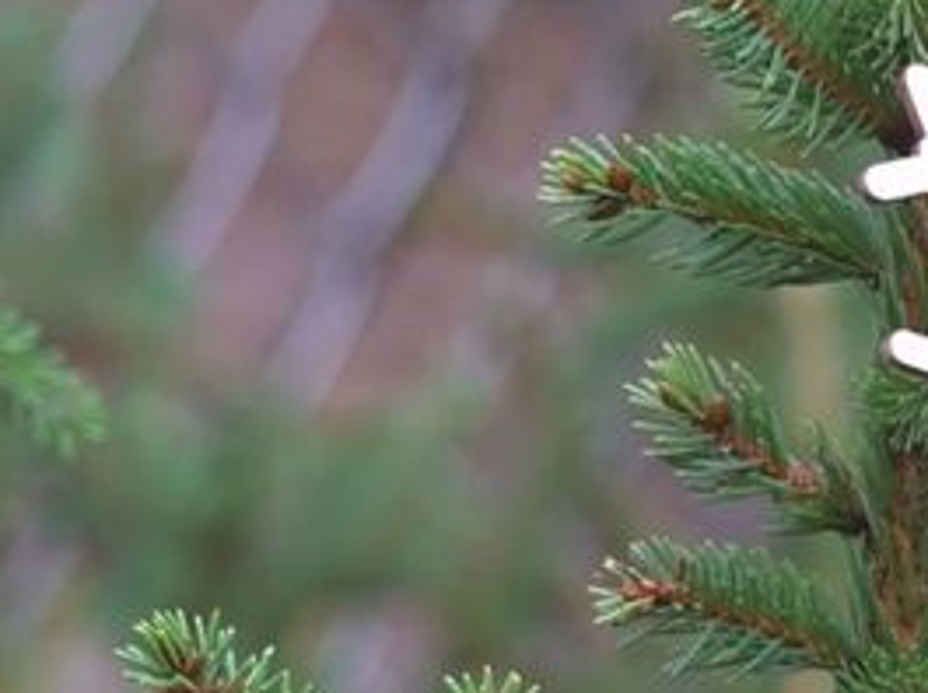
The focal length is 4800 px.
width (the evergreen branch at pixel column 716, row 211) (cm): 1.9
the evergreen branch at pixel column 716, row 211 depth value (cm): 69.0
